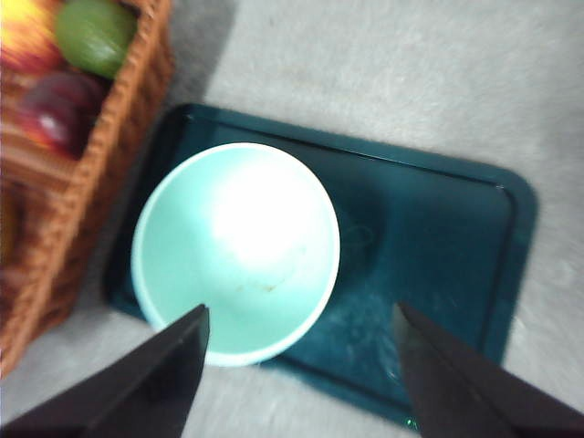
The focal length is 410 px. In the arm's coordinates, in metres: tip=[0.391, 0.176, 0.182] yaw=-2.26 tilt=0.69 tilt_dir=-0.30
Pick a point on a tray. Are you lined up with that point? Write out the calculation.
Tray: pixel (436, 227)
Spot straight below the gripper: (367, 323)
Error right in the image ≈ 0.045 m
Error up in the image ≈ 0.059 m
Image right, in the arm's axes = (cos(yaw), sin(yaw)) = (cos(-2.26), sin(-2.26)) = (-0.636, -0.772)
Image up, in the arm's axes = (-sin(yaw), cos(yaw)) = (0.772, -0.636)
Move = error right × image right + error up × image up = 0.045 × (-0.636, -0.772) + 0.059 × (0.772, -0.636) = (0.017, -0.072) m
New position = tip + move = (0.391, 0.176) + (0.017, -0.072) = (0.408, 0.104) m
Distance to move = √(0.017² + (-0.072)²) = 0.074 m
Lined up (within 0.02 m)? 0.074 ≥ 0.02, so no
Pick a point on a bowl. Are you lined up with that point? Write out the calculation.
Bowl: pixel (235, 234)
Spot straight below the gripper: (367, 323)
Error right in the image ≈ -0.089 m
Error up in the image ≈ 0.059 m
Image right, in the arm's axes = (cos(yaw), sin(yaw)) = (cos(-2.26), sin(-2.26)) = (-0.636, -0.772)
Image up, in the arm's axes = (-sin(yaw), cos(yaw)) = (0.772, -0.636)
Move = error right × image right + error up × image up = -0.089 × (-0.636, -0.772) + 0.059 × (0.772, -0.636) = (0.102, 0.031) m
New position = tip + move = (0.391, 0.176) + (0.102, 0.031) = (0.493, 0.207) m
Distance to move = √(0.102² + 0.031²) = 0.107 m
Lined up (within 0.02 m)? 0.107 ≥ 0.02, so no
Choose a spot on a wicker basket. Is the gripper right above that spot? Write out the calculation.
Wicker basket: pixel (59, 225)
Spot straight below the gripper: (367, 323)
Error right in the image ≈ -0.179 m
Error up in the image ≈ 0.056 m
Image right, in the arm's axes = (cos(yaw), sin(yaw)) = (cos(-2.26), sin(-2.26)) = (-0.636, -0.772)
Image up, in the arm's axes = (-sin(yaw), cos(yaw)) = (0.772, -0.636)
Move = error right × image right + error up × image up = -0.179 × (-0.636, -0.772) + 0.056 × (0.772, -0.636) = (0.157, 0.103) m
New position = tip + move = (0.391, 0.176) + (0.157, 0.103) = (0.548, 0.279) m
Distance to move = √(0.157² + 0.103²) = 0.188 m
Lined up (within 0.02 m)? 0.188 ≥ 0.02, so no
